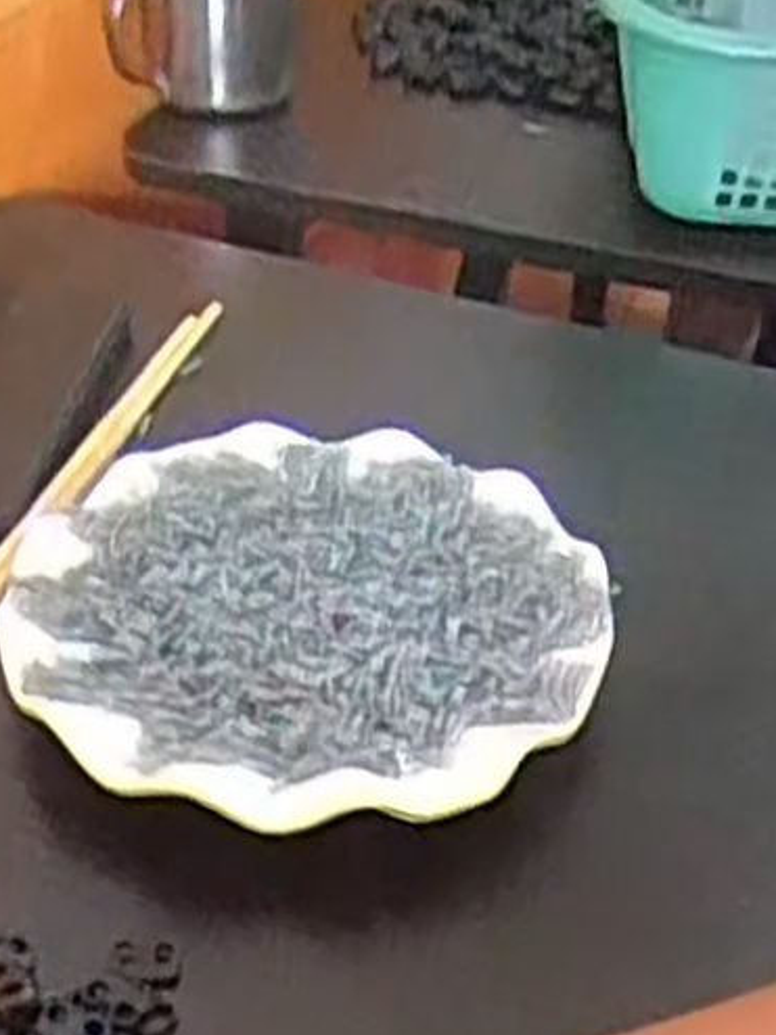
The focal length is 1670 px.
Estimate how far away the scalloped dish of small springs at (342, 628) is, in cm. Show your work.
Edge pixels: (0, 613), (612, 648)
Real span ~ 19.4 cm
Apparent span = sqrt((612 - 0)**2 + (648 - 613)**2) = 613 px
Depth = focal length * real span / apparent span = 1670 * 19.4 / 613 = 52.9 cm
